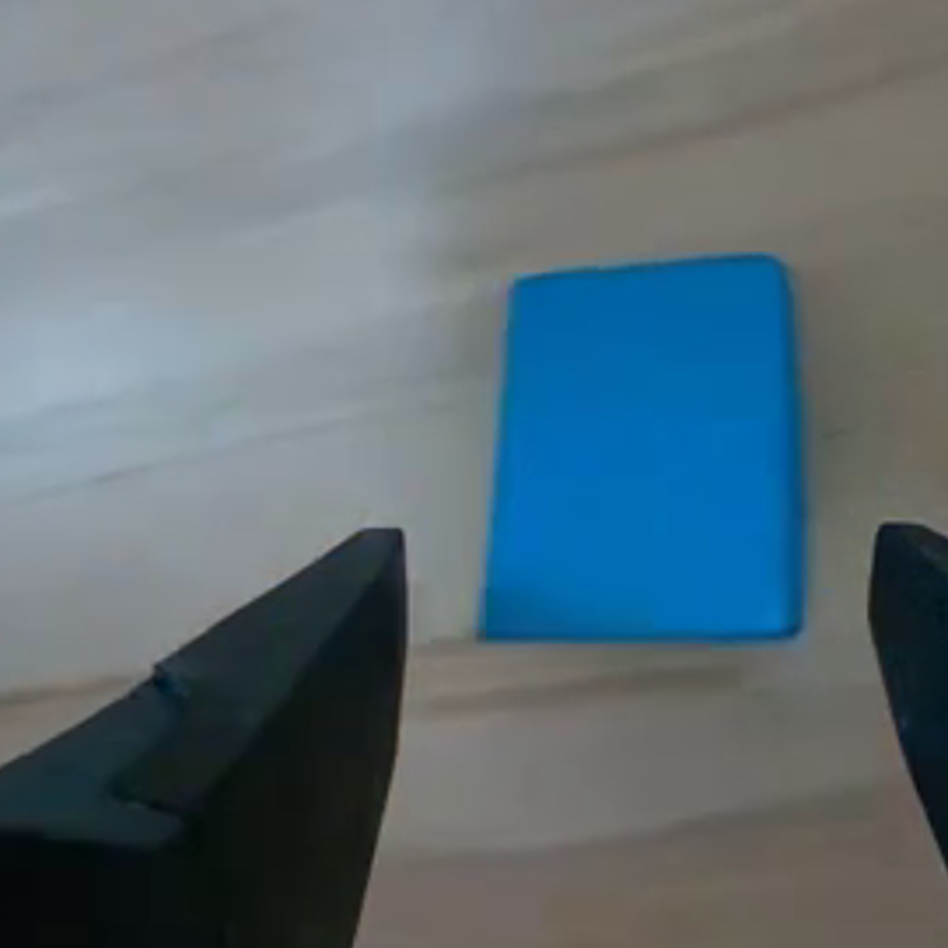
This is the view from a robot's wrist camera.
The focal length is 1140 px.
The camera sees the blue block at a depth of 0.11 m.
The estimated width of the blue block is 0.03 m.
